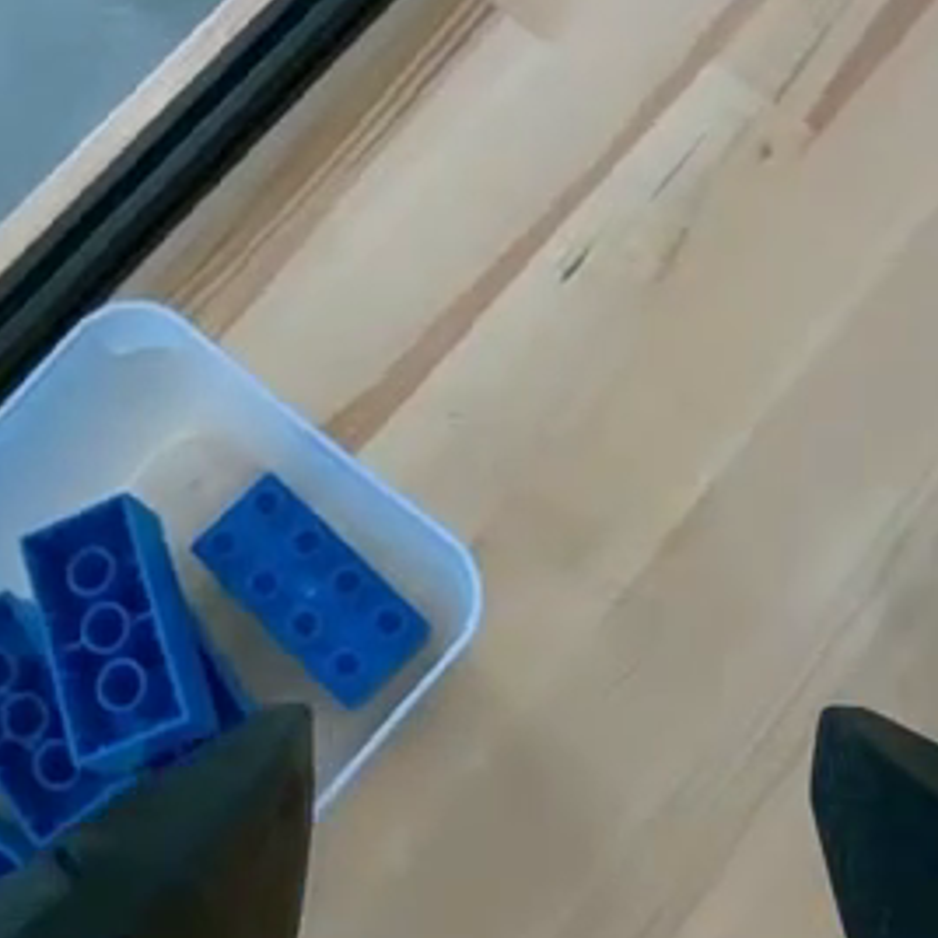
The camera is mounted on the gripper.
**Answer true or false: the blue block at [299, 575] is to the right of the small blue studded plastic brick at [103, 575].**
true

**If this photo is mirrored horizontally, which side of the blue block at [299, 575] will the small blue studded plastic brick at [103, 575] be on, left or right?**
right

